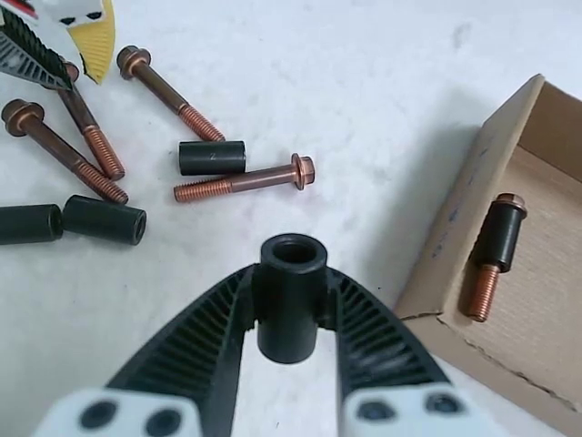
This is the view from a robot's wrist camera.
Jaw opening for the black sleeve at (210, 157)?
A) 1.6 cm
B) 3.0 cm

A) 1.6 cm

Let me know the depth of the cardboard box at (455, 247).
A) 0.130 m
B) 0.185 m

B) 0.185 m

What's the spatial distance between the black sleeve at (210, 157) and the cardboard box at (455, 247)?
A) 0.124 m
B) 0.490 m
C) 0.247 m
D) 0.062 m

A) 0.124 m

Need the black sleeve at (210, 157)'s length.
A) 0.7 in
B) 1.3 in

B) 1.3 in

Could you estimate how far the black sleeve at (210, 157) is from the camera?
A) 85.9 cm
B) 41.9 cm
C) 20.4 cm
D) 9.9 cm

C) 20.4 cm

